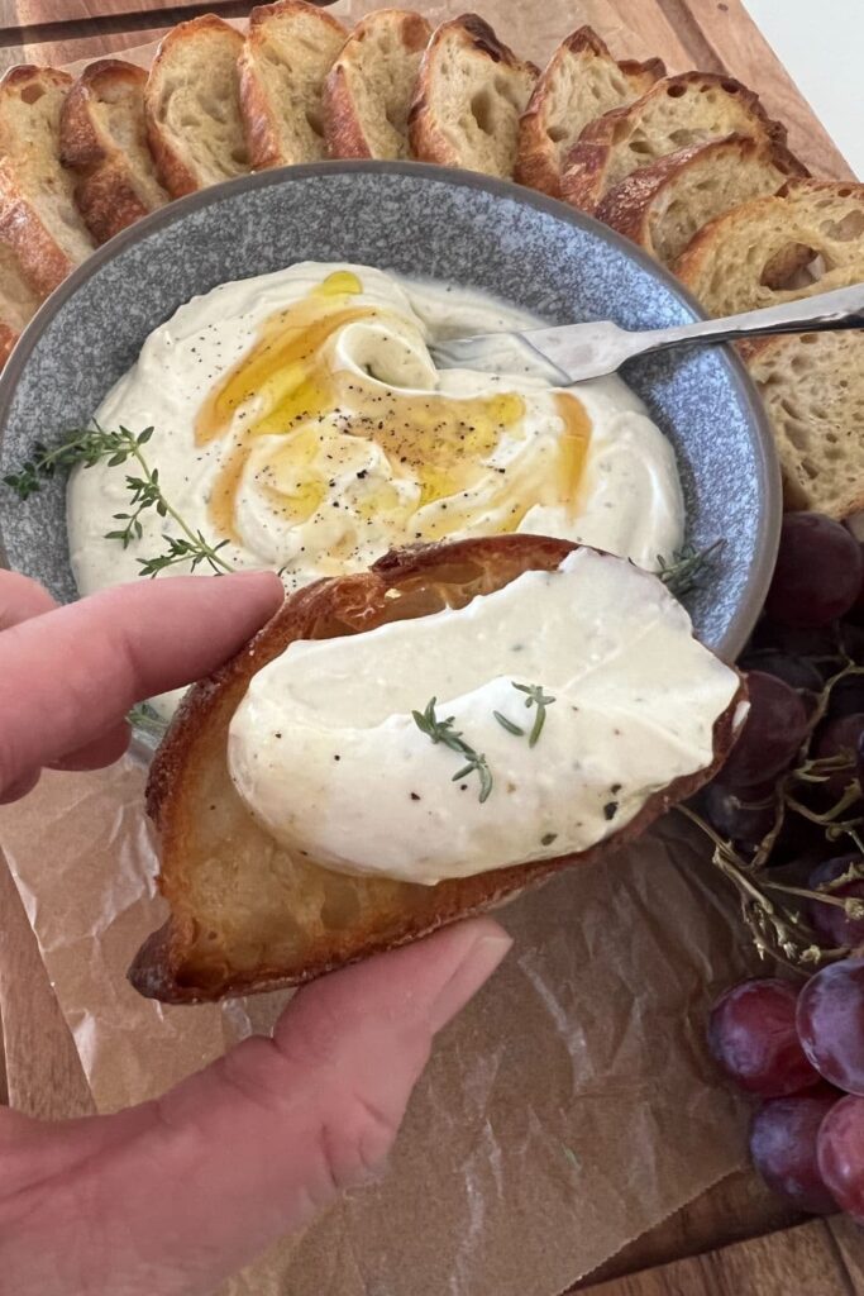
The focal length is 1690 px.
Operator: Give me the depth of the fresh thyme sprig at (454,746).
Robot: approx. 22.9 centimeters
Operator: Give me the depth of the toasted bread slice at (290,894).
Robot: approx. 24.8 centimeters
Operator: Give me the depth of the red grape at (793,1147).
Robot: approx. 30.3 centimeters
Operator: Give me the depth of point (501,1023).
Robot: approx. 32.5 centimeters
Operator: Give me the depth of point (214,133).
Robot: approx. 40.5 centimeters
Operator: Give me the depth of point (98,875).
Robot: approx. 34.1 centimeters
